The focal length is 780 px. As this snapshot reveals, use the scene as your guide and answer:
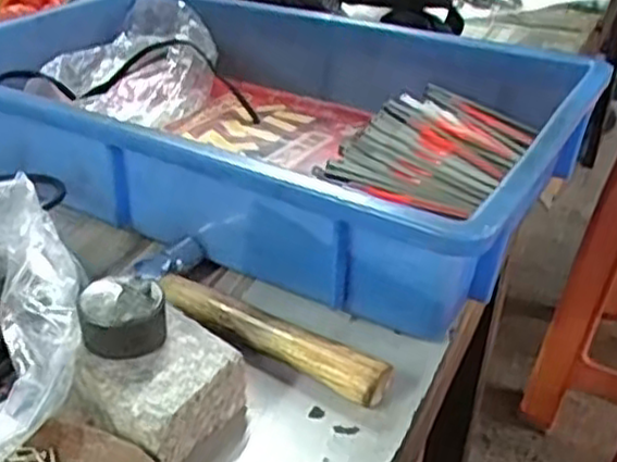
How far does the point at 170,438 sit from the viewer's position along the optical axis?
30.7 cm

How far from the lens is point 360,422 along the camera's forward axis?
1.143ft

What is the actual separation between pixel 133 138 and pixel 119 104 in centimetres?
20.3

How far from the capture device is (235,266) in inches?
17.41

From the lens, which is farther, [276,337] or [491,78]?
[491,78]

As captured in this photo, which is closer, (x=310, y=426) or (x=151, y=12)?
(x=310, y=426)

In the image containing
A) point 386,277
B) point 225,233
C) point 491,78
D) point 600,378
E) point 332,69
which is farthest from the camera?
point 600,378

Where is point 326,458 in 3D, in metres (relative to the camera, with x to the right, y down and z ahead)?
(0.008, 0.096, 0.329)

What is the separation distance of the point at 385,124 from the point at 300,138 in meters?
0.101

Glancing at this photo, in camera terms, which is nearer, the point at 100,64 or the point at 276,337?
the point at 276,337

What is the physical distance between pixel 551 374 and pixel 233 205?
963 mm

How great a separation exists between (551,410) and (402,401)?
1.028 meters

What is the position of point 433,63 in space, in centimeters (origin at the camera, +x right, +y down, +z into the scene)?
(9.5, -12.8, 60.5)

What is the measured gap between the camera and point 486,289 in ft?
1.367

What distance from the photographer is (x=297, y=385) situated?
1.205 feet

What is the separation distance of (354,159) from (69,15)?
0.304 m

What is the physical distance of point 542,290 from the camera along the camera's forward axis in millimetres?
1722

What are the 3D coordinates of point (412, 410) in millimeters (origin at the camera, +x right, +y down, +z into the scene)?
(47, 82, 357)

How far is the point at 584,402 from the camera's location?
51.57 inches

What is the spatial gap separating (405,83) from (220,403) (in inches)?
14.28

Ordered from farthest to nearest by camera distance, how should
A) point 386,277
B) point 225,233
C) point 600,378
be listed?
point 600,378, point 225,233, point 386,277

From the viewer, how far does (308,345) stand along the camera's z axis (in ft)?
1.214

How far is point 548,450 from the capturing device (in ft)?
4.143
